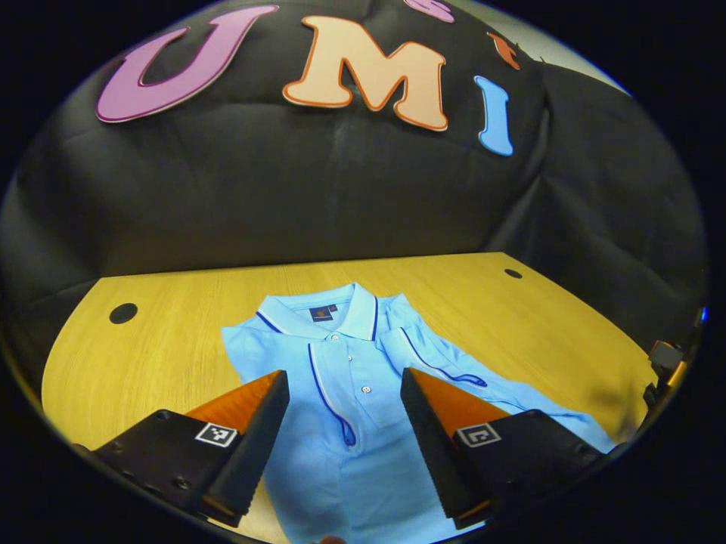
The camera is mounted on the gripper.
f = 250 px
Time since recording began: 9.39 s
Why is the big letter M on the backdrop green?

It isn't green; it's peach with an orange edge.

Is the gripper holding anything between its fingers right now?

No, it doesn't appear to be.

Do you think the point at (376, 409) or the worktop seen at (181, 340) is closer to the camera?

The point at (376, 409).

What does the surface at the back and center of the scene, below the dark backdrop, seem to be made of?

It seems to be made of wood or a wood-look laminate.

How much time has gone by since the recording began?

9.39 s

